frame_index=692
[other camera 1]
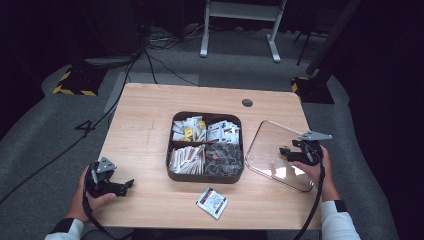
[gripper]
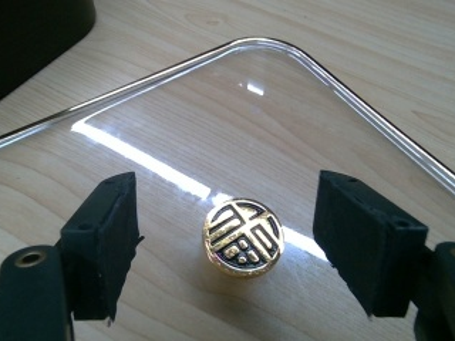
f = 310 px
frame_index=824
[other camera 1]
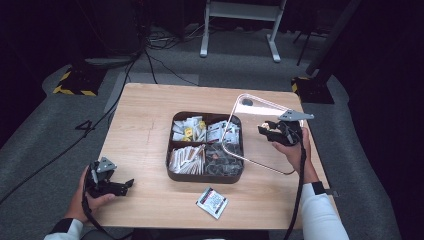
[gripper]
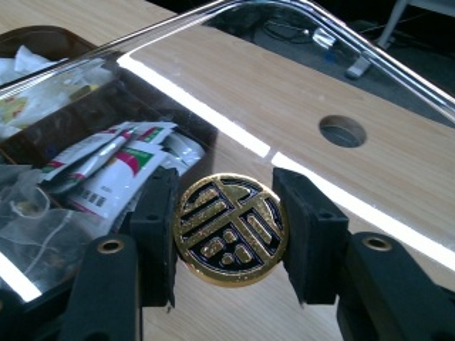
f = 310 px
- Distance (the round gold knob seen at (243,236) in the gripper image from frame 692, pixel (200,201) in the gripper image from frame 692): 4.2 cm
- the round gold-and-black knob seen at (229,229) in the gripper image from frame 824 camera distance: 8.6 cm
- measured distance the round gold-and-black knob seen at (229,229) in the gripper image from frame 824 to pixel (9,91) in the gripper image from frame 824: 25.6 cm
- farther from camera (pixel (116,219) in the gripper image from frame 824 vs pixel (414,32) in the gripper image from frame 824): pixel (414,32) in the gripper image from frame 824
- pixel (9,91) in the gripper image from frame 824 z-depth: 24.3 cm
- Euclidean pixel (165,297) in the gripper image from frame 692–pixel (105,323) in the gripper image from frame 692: 2.7 cm
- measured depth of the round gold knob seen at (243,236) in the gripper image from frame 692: 12.7 cm
